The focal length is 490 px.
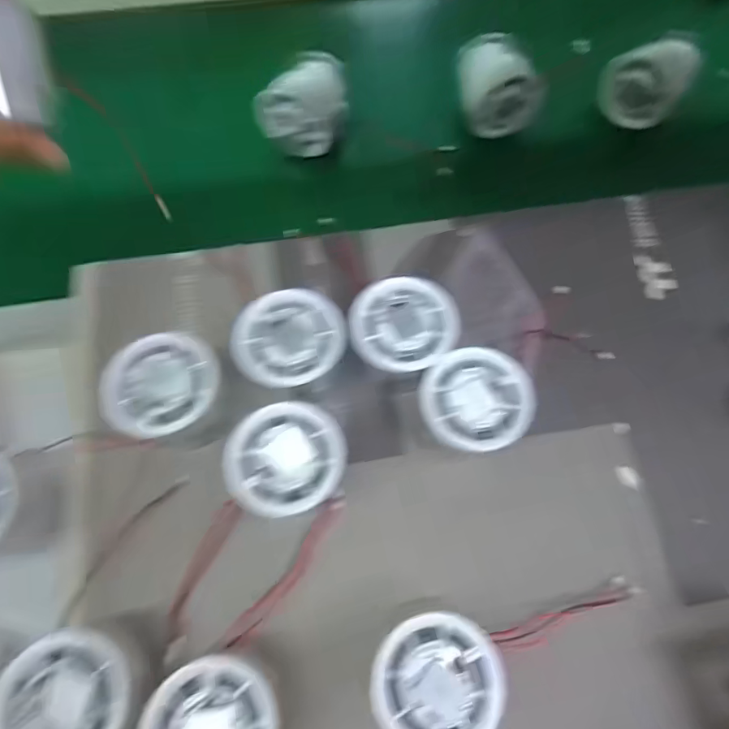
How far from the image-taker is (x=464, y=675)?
0.223 metres

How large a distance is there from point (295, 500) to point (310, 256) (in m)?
0.181

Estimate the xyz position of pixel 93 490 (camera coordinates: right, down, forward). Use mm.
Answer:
(-166, 77, 298)

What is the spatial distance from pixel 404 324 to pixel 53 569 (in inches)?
9.51

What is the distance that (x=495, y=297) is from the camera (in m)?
0.347

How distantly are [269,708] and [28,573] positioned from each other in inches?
6.14

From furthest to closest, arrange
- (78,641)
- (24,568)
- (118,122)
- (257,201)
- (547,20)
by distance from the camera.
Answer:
(547,20) → (257,201) → (118,122) → (24,568) → (78,641)

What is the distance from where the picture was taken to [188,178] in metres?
0.392

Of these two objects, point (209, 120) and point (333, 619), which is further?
point (209, 120)

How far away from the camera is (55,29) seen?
1.075 ft

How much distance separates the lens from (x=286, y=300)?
0.284 metres

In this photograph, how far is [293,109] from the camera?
37.5cm

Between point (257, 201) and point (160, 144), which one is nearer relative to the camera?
point (160, 144)

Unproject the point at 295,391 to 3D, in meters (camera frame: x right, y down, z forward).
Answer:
(-0.044, 0.017, 0.309)

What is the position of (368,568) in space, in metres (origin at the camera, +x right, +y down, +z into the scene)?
(0.003, 0.120, 0.286)

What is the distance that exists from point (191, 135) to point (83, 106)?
0.081m

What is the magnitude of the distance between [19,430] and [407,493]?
9.56 inches

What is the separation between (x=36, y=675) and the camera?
220 millimetres

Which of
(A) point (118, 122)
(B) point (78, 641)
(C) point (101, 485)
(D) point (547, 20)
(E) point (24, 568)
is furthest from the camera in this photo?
(D) point (547, 20)

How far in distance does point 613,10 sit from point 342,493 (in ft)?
1.958

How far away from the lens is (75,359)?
0.325 m

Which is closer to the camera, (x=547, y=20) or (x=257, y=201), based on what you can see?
(x=257, y=201)

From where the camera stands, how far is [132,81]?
361 mm
